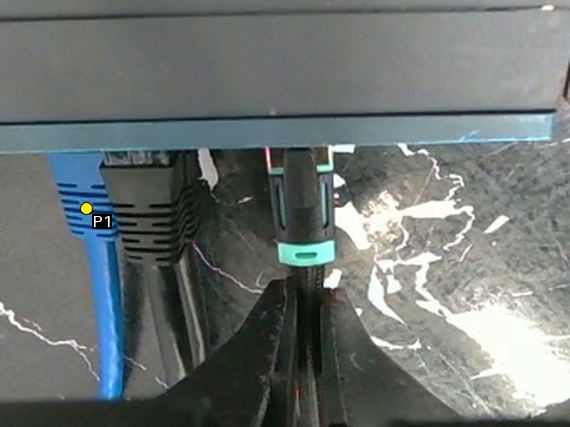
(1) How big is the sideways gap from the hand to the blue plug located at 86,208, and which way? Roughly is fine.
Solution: 46 mm to the left
